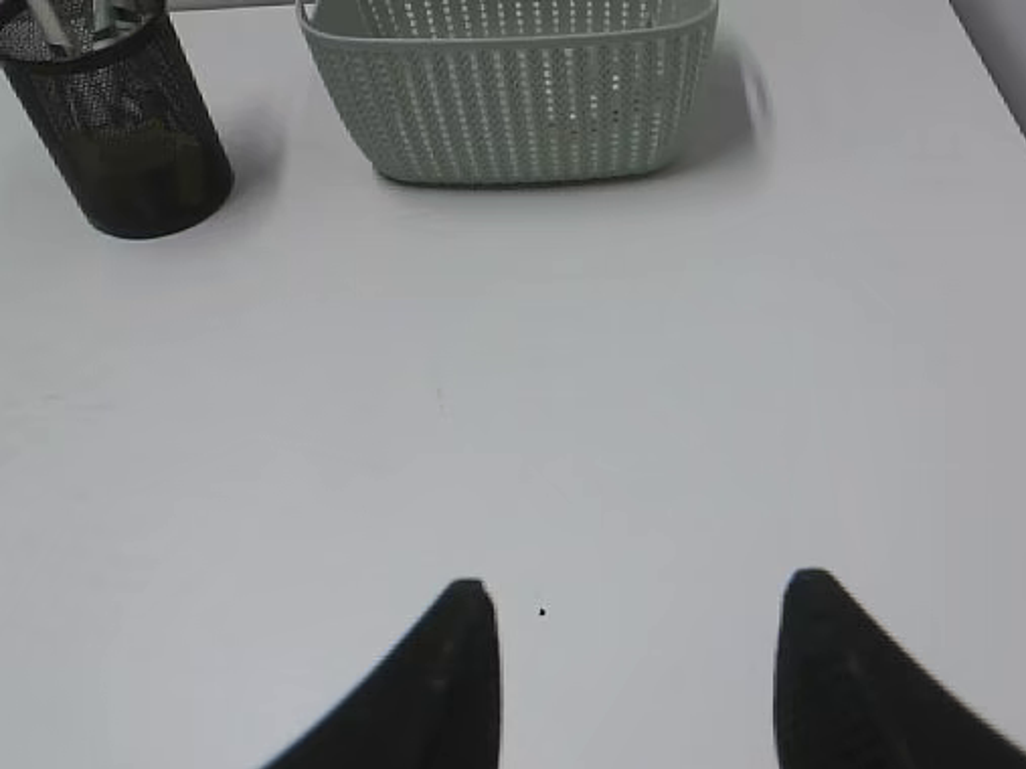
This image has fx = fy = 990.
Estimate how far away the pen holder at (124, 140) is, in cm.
44.1
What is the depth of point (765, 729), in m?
0.340
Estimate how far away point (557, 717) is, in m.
0.343
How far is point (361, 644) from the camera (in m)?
0.361
